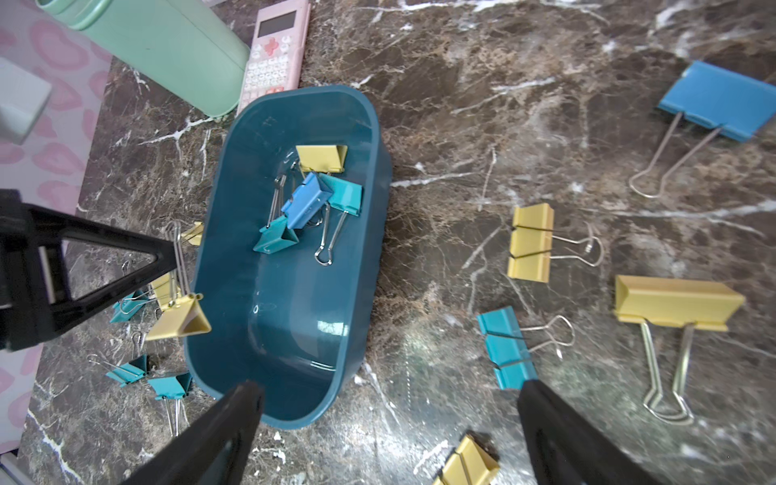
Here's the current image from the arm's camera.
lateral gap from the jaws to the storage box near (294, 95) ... Left by 8.0 cm
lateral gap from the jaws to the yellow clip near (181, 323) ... Left by 13.0 cm
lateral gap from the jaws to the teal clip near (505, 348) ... Right by 8.4 cm
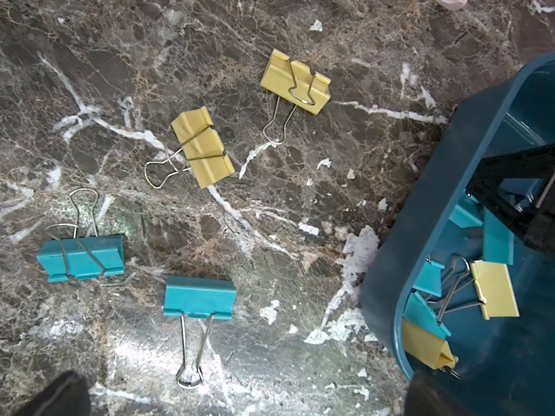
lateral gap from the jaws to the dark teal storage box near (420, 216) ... Right by 12.6 cm
